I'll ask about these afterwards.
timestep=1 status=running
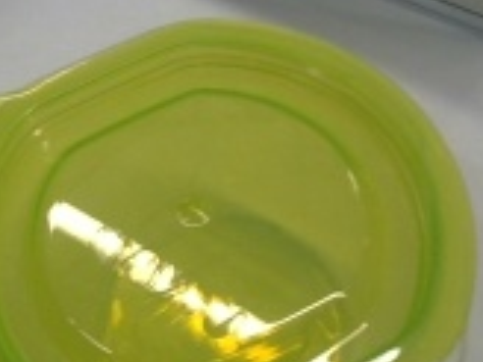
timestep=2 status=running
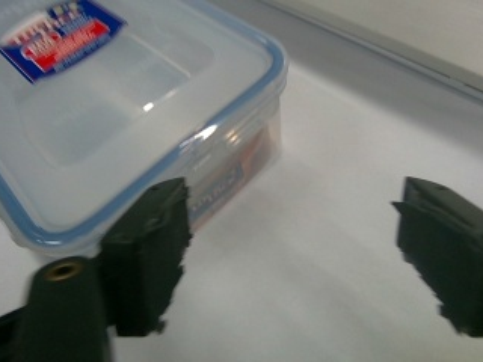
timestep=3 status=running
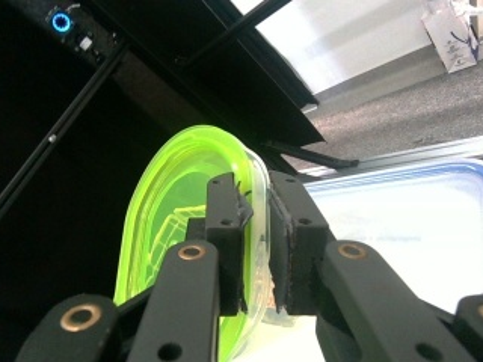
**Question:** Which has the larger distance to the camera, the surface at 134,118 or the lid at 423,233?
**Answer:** the surface at 134,118

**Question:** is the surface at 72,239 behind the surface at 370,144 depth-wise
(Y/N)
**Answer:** N

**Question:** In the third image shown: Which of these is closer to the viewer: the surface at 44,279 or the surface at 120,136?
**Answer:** the surface at 44,279

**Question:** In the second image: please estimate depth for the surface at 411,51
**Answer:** 20.1 centimetres

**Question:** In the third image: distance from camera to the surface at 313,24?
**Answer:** 153.9 centimetres

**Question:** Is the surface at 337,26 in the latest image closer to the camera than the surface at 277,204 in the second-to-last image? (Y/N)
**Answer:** N

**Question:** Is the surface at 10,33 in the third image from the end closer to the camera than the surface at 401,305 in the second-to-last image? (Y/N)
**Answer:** N

